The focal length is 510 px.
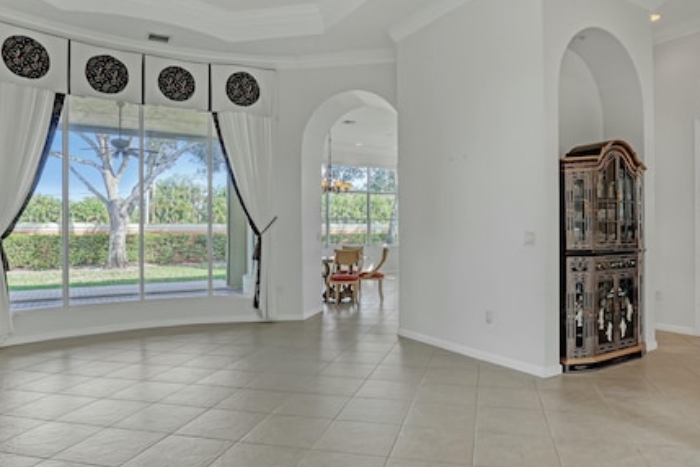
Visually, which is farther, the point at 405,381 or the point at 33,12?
the point at 33,12

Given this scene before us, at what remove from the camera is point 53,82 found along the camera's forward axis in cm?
575

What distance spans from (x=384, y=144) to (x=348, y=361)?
9403 mm

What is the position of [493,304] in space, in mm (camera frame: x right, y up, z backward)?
(1317, -647, -4596)

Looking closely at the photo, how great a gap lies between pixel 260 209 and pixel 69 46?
2.86m

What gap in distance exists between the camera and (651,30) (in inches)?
220

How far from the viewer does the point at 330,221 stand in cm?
1314

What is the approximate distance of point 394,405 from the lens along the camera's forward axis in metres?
3.60

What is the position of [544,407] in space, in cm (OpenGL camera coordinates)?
(135, -121, -349)

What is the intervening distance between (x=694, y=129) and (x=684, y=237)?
4.08 feet

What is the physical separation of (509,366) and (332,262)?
476 centimetres

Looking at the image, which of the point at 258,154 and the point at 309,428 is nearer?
the point at 309,428

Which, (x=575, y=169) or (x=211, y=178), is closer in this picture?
(x=575, y=169)

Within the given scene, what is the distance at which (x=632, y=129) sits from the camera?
504cm

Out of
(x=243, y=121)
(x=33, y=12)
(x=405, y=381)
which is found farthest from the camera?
(x=243, y=121)

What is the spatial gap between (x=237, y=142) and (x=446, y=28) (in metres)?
3.09

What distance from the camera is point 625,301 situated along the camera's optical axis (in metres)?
4.63

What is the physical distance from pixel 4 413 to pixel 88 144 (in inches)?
143

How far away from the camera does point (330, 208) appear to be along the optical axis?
13.2m

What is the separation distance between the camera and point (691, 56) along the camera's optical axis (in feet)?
18.7

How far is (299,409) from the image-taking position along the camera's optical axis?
3580 mm

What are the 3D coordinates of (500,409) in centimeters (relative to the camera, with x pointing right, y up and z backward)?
(104, -121, -348)

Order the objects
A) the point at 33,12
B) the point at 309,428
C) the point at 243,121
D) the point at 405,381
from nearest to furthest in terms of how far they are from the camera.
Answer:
the point at 309,428 < the point at 405,381 < the point at 33,12 < the point at 243,121
